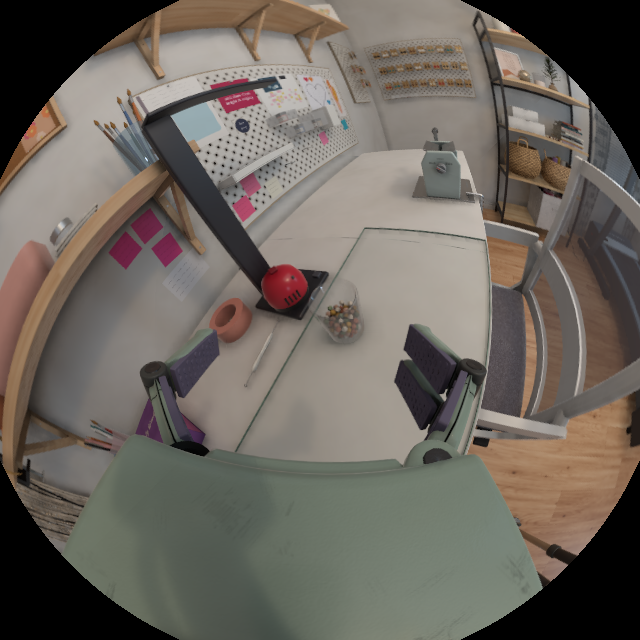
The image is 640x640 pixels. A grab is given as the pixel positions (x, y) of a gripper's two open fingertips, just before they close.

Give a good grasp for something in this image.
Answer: [[252, 351], [272, 357]]

